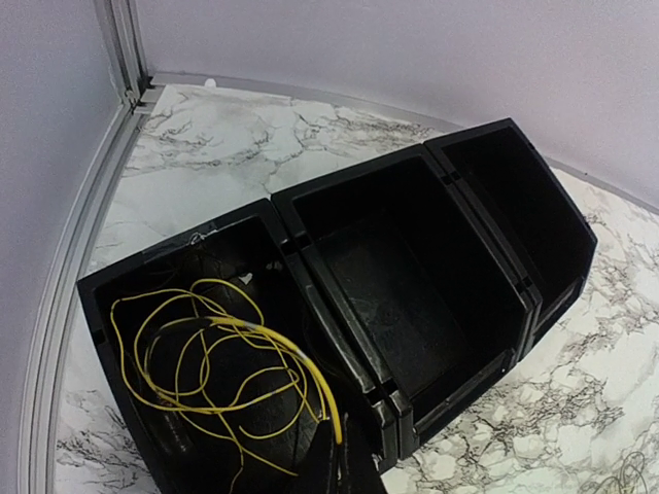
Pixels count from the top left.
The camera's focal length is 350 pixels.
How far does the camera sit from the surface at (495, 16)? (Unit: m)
0.257 metres
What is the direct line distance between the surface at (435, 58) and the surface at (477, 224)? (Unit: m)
0.209 metres
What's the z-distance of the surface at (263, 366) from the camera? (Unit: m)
0.225 metres
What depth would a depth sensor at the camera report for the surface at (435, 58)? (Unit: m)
0.315 metres
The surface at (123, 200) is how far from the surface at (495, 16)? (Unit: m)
0.381 metres
